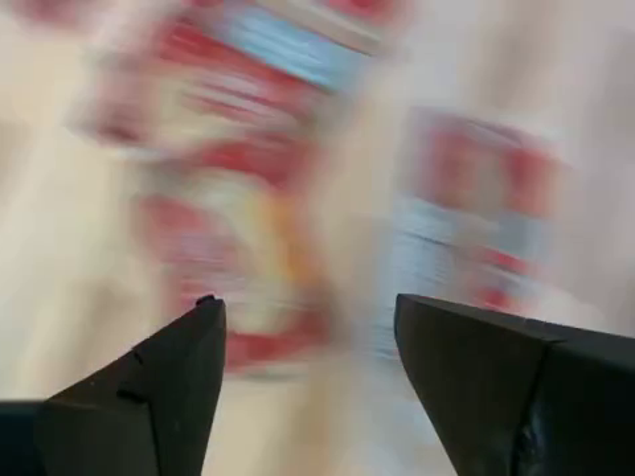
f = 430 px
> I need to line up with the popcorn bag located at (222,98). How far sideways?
5 cm to the left
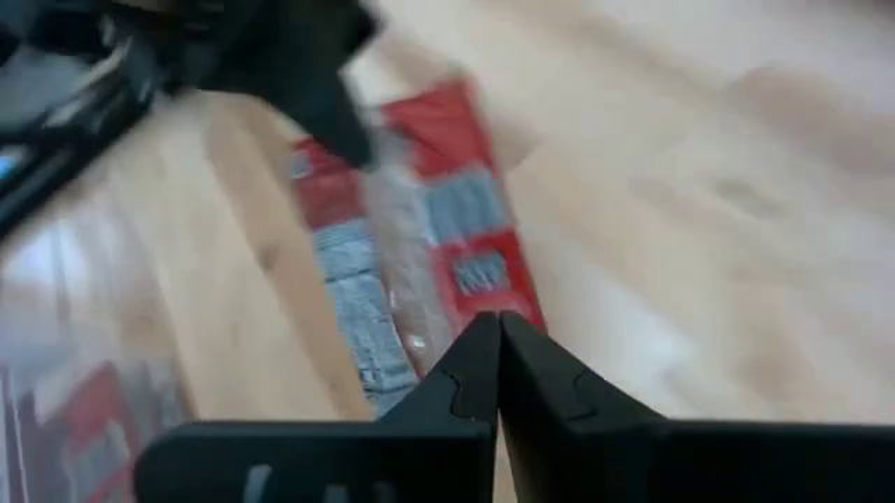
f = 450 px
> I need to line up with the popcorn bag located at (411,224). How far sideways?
3 cm to the left
